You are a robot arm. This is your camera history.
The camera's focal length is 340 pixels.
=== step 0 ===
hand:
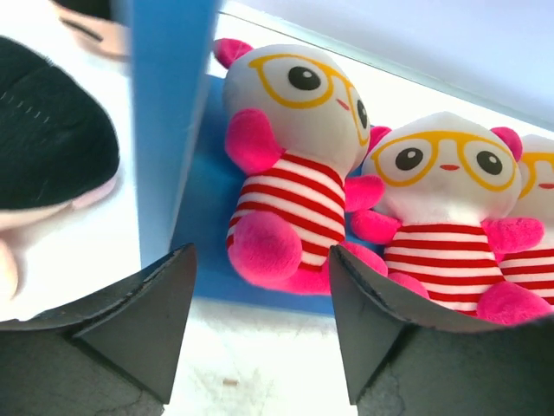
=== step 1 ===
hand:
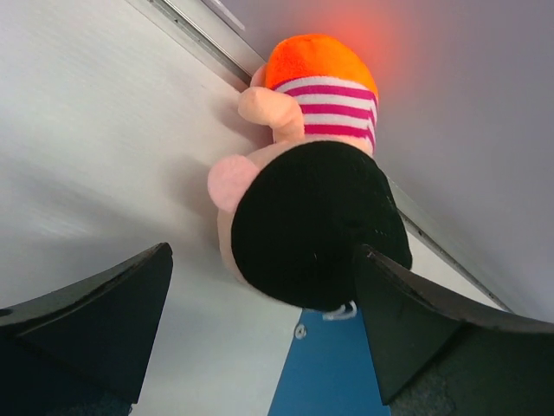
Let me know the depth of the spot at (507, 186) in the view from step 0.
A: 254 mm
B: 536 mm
A: 254 mm
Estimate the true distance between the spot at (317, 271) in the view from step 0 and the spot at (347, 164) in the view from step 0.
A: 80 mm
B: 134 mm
A: 80 mm
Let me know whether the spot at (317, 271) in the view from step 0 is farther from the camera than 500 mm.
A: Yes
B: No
B: No
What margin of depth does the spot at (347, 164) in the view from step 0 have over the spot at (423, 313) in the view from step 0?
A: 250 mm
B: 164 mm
B: 164 mm
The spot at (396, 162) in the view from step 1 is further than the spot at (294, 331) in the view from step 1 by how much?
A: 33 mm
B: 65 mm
B: 65 mm
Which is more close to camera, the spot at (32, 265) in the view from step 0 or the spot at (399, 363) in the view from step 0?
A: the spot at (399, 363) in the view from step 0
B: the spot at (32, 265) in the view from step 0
A: the spot at (399, 363) in the view from step 0
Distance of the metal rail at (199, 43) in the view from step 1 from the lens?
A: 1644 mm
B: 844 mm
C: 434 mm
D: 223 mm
D: 223 mm
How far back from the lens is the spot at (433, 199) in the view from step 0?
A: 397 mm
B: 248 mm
B: 248 mm
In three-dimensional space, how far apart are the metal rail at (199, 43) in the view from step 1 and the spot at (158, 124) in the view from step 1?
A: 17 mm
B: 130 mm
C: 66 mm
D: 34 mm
C: 66 mm
